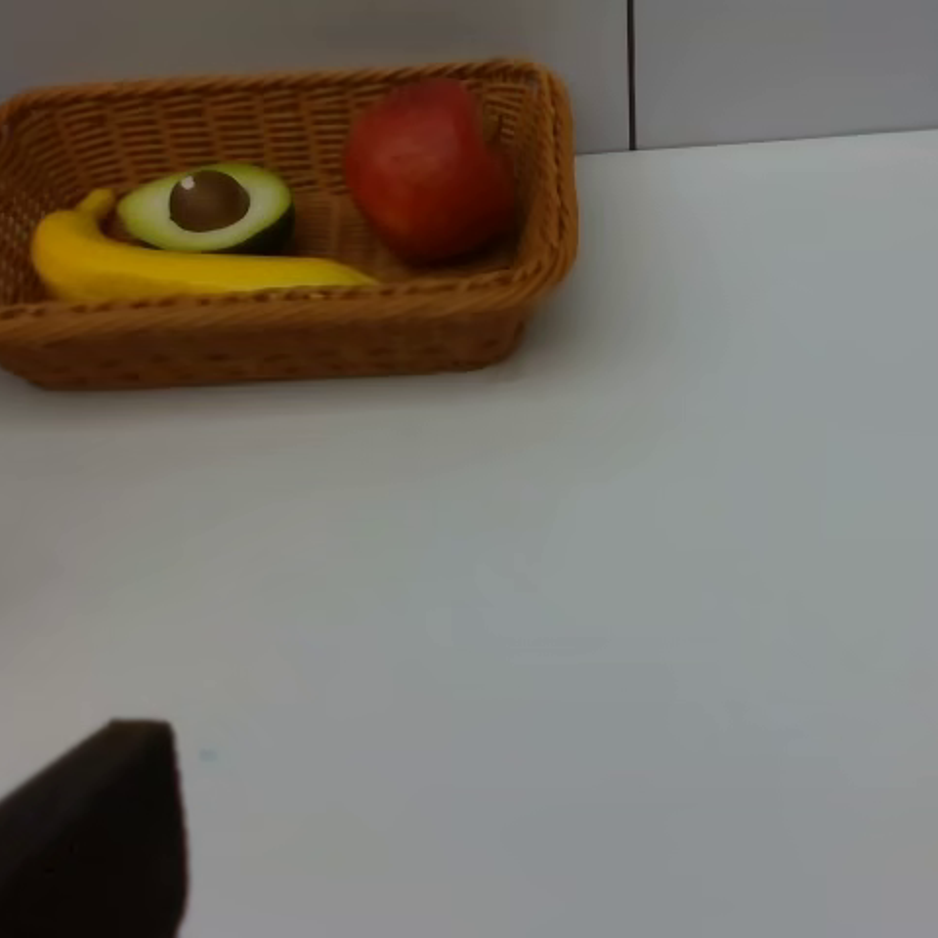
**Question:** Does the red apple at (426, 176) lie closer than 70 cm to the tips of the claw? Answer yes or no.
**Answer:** Yes

